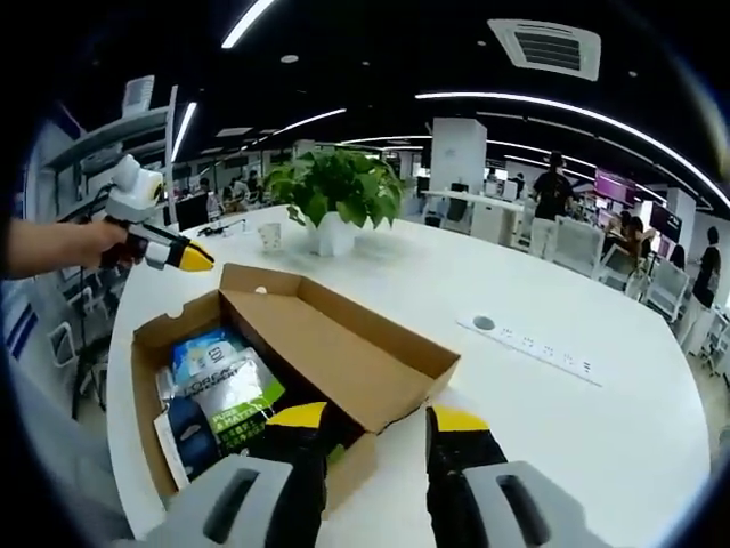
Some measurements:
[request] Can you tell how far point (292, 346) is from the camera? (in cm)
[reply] 22.2 centimeters
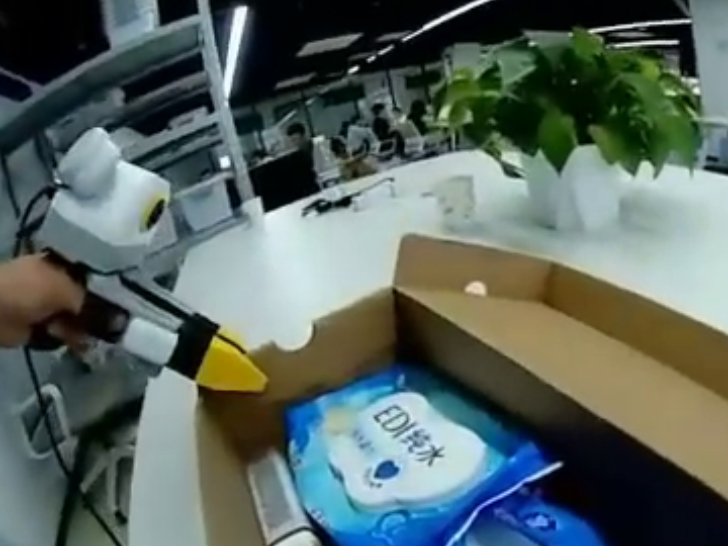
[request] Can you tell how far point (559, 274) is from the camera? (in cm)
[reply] 34.1 centimeters
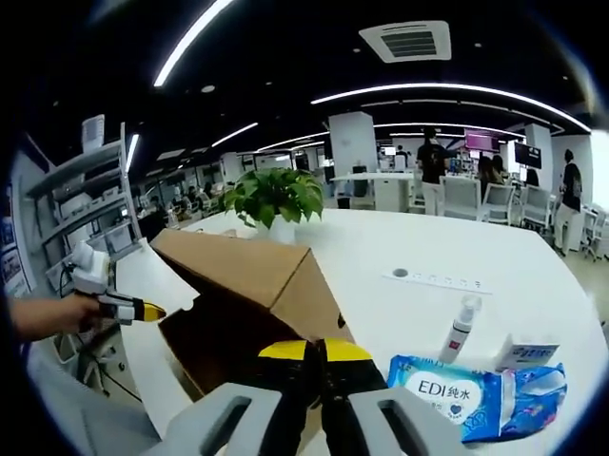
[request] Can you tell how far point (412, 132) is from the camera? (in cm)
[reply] 514.9 centimeters
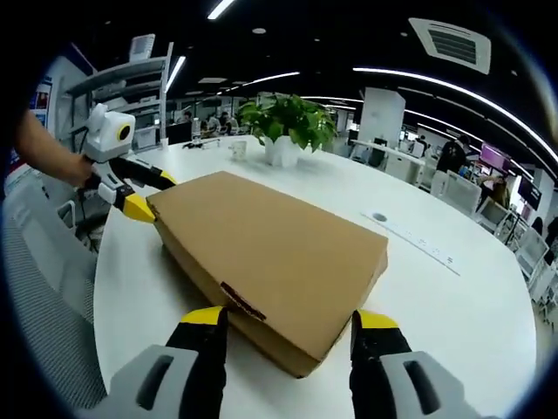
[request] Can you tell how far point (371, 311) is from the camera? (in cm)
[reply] 20.2 centimeters
